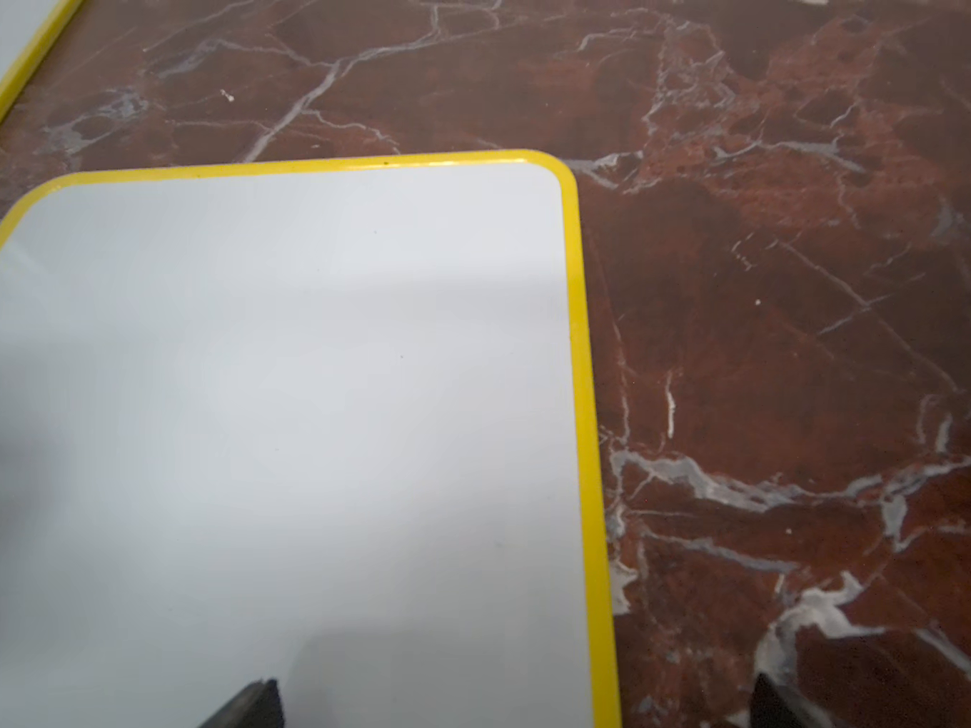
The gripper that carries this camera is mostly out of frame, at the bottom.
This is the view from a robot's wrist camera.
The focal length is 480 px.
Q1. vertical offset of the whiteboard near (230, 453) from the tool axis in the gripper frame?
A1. It's 0.9 in up.

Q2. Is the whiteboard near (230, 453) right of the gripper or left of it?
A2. I'm going with left.

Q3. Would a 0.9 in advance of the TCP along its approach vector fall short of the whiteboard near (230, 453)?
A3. yes

